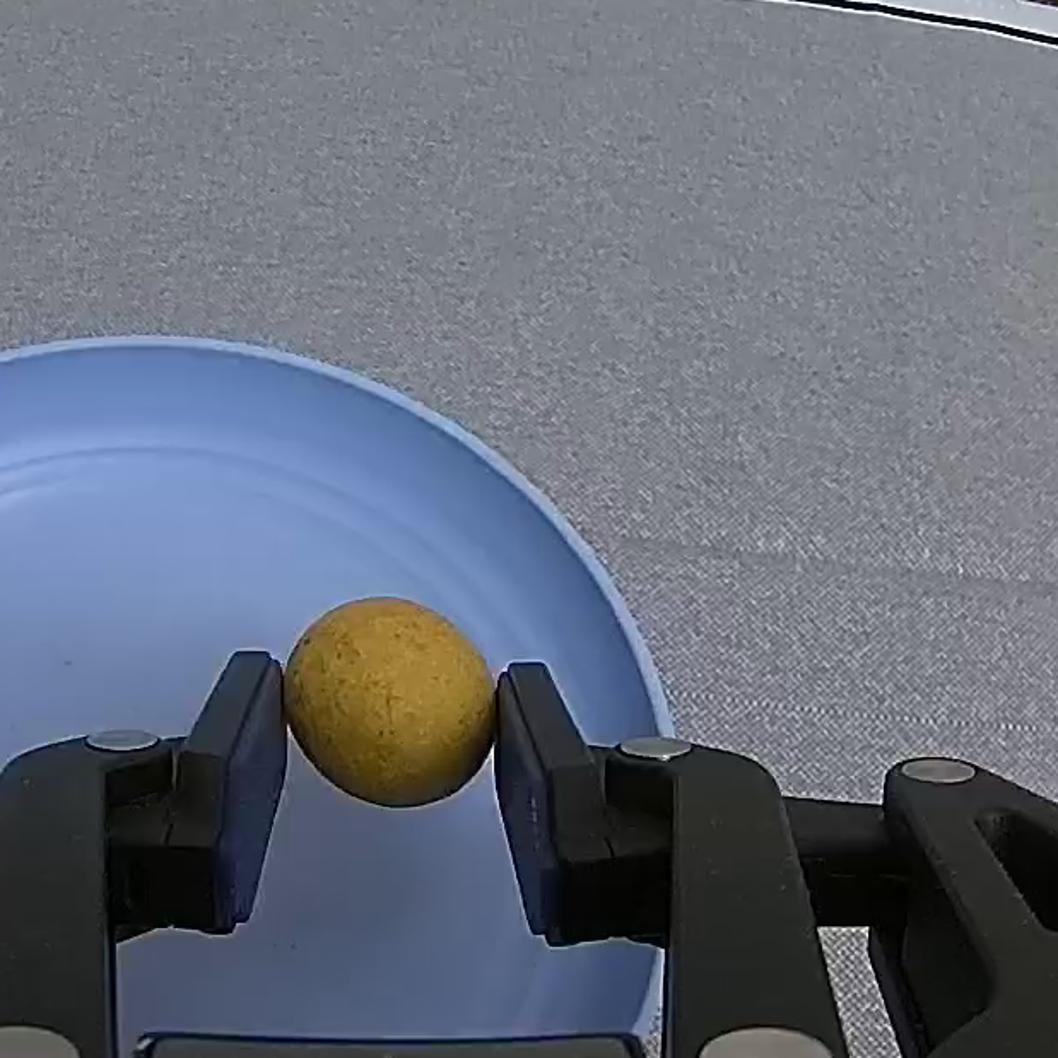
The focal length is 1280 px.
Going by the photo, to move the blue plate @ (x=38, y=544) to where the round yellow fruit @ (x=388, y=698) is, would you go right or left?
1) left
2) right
2) right
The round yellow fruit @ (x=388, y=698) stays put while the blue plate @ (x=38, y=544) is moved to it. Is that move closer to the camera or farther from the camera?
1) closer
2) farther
1) closer
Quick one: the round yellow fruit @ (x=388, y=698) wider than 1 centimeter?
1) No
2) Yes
2) Yes
